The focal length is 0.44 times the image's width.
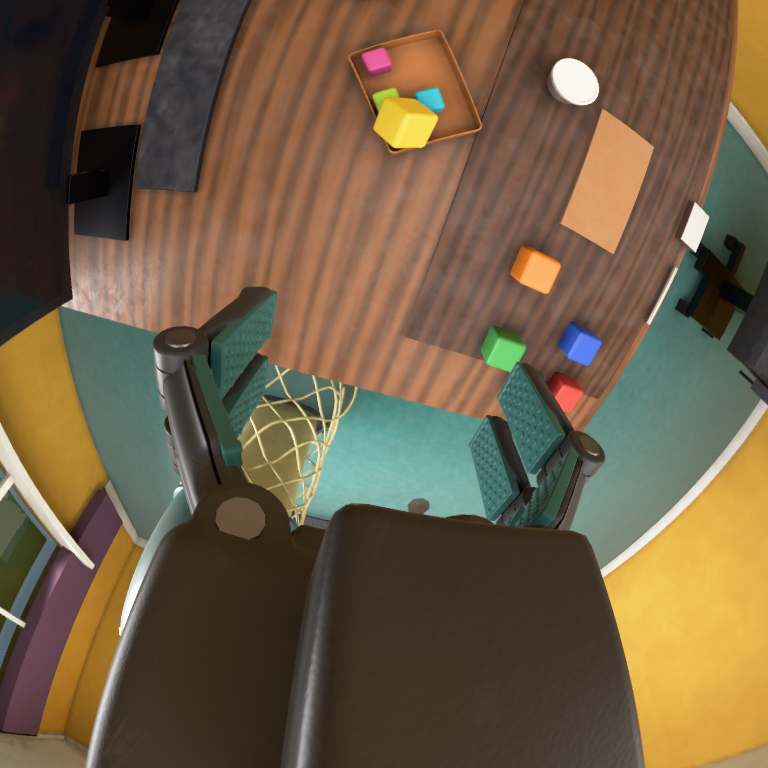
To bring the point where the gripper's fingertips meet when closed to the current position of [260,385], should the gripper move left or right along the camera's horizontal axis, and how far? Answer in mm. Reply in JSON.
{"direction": "left", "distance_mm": 53}

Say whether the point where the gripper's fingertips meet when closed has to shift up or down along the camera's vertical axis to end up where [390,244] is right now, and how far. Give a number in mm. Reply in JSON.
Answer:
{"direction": "up", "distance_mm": 249}

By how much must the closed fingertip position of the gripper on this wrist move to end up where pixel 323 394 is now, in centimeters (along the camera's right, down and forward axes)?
(-25.4, 4.4, 125.4)

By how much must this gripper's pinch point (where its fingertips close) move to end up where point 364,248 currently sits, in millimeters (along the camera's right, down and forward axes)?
(-35, -244, 433)

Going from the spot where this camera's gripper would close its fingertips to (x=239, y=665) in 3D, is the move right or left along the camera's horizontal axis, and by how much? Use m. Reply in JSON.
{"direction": "left", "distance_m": 0.017}

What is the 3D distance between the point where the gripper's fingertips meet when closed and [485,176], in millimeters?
522

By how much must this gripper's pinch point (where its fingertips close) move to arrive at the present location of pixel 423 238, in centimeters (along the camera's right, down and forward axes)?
(7.0, -25.9, 41.9)

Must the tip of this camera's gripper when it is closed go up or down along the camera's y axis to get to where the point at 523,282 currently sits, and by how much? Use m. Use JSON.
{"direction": "up", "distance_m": 0.175}

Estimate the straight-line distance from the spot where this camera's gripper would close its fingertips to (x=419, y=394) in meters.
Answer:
0.609

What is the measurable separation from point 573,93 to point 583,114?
0.221 feet

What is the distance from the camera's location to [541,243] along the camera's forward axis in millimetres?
536

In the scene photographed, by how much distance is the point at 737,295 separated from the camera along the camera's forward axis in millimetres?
953

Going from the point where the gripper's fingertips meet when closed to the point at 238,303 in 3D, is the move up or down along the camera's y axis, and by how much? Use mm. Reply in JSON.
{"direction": "up", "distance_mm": 27}

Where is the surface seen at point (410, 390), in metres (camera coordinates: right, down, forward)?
(0.058, 0.014, 0.735)

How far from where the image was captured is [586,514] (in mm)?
2243

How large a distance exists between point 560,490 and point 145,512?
3645mm

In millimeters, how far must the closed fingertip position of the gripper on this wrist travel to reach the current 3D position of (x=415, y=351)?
553

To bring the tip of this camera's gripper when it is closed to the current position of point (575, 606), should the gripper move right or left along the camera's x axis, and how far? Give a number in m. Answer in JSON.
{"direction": "right", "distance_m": 0.018}

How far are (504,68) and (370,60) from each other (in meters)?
0.227

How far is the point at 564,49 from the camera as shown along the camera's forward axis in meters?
0.315
